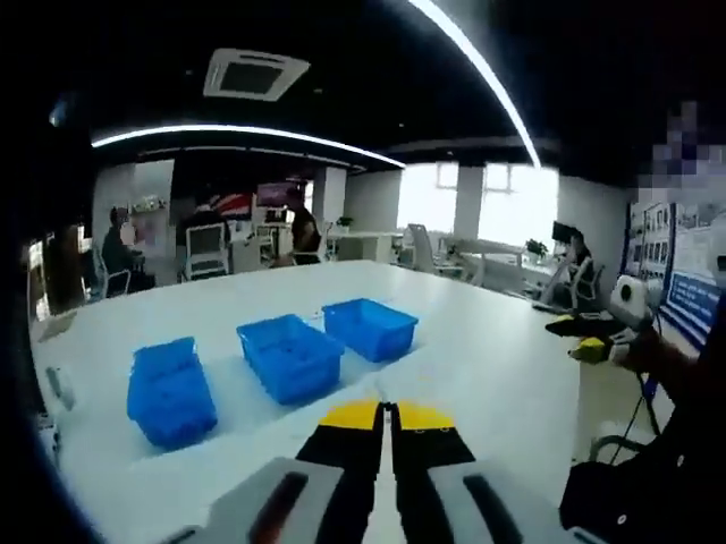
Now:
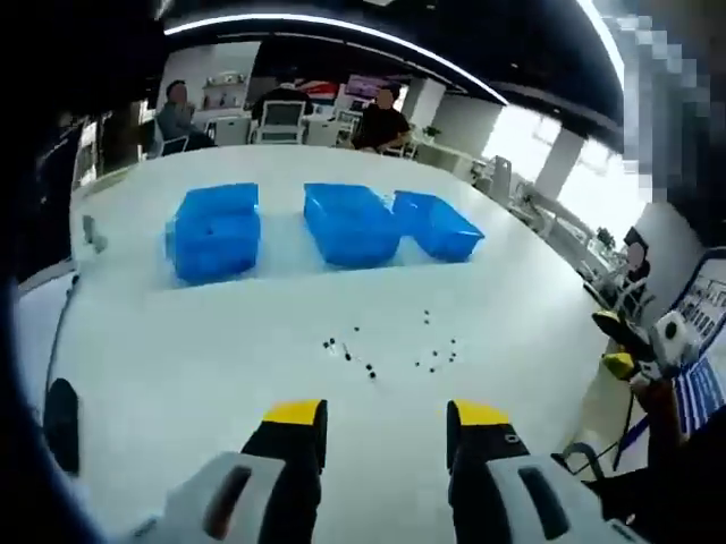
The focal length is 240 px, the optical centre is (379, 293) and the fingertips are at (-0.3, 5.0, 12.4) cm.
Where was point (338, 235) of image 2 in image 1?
[282, 375]
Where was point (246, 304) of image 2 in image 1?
[220, 460]
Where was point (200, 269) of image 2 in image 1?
[167, 433]
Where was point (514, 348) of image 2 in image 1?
[486, 407]
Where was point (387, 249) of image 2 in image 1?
[331, 374]
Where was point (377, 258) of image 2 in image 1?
[326, 386]
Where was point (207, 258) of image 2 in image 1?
[170, 423]
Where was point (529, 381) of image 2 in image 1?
[514, 428]
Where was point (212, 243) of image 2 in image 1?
[170, 407]
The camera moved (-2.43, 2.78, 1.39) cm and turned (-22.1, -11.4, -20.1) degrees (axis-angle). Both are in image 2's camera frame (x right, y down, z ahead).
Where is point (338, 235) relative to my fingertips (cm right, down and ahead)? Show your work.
Same point in image 1: (282, 375)
Lens distortion: too large to triangulate
Depth by eye ≈ 28.1 cm
Right of the camera ≈ -4.9 cm
Down from the camera ≈ -7.1 cm
Offset = (right, down, depth) - fingertips = (-4.9, -7.1, 28.1) - (-0.3, 5.0, 12.4) = (-4.6, -12.1, 15.7) cm
Would closing now pinch that exact spot? no
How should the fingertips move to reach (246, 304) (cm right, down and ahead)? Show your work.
Same point in image 1: (220, 460)
Lens distortion: too large to triangulate
Depth by eye ≈ 22.4 cm
Right of the camera ≈ -13.9 cm
Down from the camera ≈ 1.1 cm
Offset = (right, down, depth) - fingertips = (-13.9, 1.1, 22.4) - (-0.3, 5.0, 12.4) = (-13.6, -3.9, 10.0) cm
Would closing now pinch that exact spot? no
